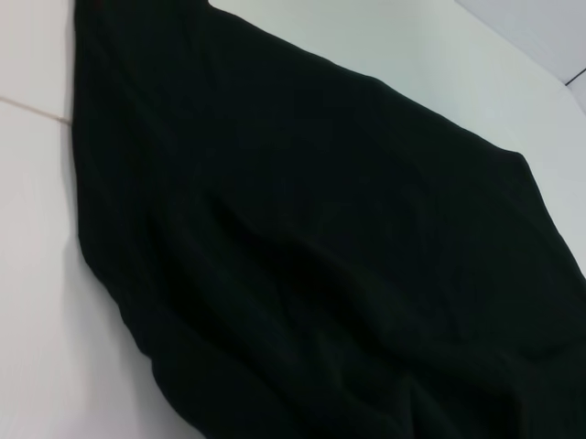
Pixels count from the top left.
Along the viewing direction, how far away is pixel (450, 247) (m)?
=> 0.452 meters
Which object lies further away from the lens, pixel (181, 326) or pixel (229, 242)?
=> pixel (229, 242)
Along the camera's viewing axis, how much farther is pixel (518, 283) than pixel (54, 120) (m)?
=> 0.207 meters
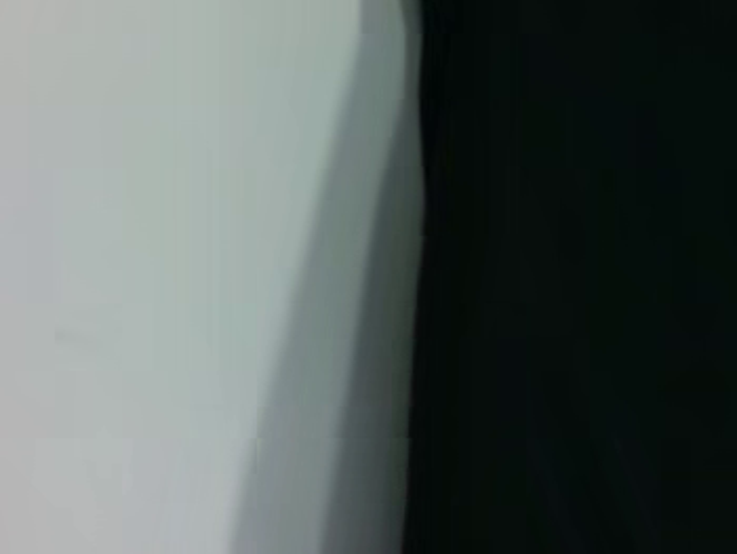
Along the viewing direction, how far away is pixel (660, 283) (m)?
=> 0.240 meters
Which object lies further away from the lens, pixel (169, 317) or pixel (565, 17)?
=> pixel (565, 17)
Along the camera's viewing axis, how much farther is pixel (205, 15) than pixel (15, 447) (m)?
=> 0.040 meters
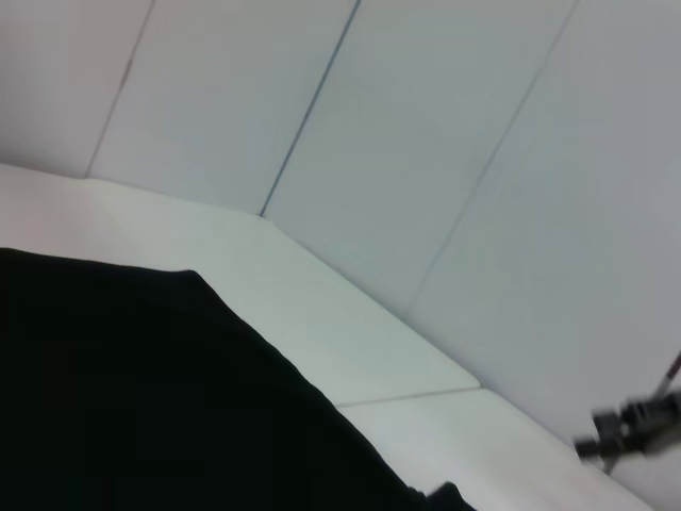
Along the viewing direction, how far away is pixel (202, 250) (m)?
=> 0.948 meters
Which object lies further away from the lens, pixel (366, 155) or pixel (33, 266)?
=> pixel (366, 155)
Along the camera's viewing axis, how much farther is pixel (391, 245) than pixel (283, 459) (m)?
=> 0.582 meters
